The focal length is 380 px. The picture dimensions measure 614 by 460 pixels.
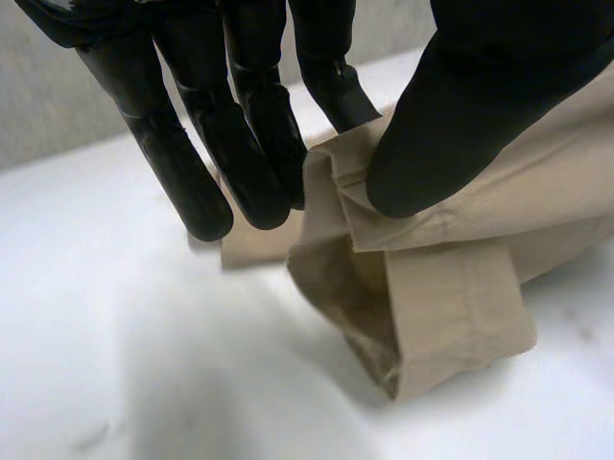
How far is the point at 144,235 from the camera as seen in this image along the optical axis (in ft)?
1.22

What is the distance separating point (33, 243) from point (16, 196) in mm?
168

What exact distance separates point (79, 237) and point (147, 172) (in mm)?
152

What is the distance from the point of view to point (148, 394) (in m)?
0.22

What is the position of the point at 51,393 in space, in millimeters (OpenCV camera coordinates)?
(-159, 99, 231)

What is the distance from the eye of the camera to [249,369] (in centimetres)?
22.6

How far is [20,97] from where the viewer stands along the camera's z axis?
1.865 feet

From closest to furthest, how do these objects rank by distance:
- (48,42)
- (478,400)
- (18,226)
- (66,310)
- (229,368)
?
(478,400)
(229,368)
(66,310)
(18,226)
(48,42)

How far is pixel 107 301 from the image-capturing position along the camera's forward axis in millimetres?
295

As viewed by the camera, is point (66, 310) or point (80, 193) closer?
point (66, 310)

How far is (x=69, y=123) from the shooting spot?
0.61m

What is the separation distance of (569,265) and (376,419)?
0.571ft

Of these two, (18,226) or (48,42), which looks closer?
(18,226)

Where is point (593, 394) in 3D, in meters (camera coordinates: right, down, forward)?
(0.141, 0.080, 0.184)

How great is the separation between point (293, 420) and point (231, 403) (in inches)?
1.45

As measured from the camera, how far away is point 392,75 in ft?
2.43

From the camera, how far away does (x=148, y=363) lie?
24.0 centimetres
